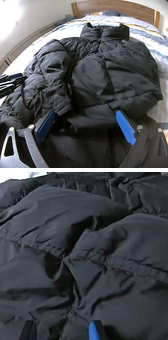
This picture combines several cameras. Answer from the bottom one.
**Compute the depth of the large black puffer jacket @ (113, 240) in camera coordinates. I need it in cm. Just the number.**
16.3

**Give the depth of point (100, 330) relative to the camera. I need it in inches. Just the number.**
4.0

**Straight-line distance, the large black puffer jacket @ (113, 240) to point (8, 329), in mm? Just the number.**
115

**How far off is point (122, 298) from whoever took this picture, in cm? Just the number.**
13.4

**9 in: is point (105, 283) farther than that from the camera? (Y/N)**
N.

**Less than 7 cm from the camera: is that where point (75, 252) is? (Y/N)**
N.

